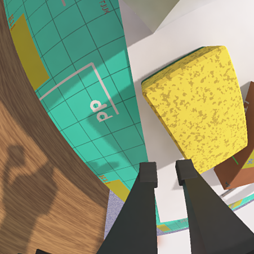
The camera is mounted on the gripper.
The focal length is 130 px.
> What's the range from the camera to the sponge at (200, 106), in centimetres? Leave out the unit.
6.4
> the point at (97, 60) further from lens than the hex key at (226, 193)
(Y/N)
N
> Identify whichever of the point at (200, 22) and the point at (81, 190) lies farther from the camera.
point at (81, 190)
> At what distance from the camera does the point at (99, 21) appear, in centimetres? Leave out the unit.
6.9
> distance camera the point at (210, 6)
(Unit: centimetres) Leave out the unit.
5.2
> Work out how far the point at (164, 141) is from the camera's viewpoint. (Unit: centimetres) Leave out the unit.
11.4
